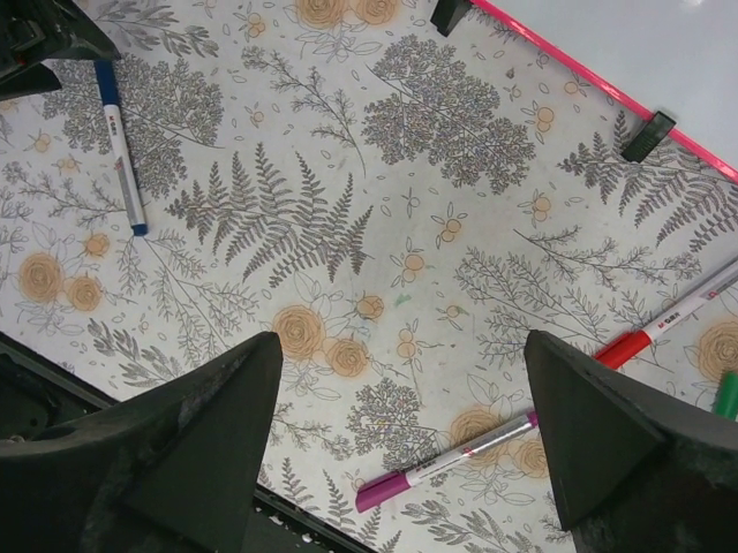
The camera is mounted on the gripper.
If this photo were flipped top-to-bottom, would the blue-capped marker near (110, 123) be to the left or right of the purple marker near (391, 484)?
left
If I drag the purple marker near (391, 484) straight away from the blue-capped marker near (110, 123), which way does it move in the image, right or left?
right
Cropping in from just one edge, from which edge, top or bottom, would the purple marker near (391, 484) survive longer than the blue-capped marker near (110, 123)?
top
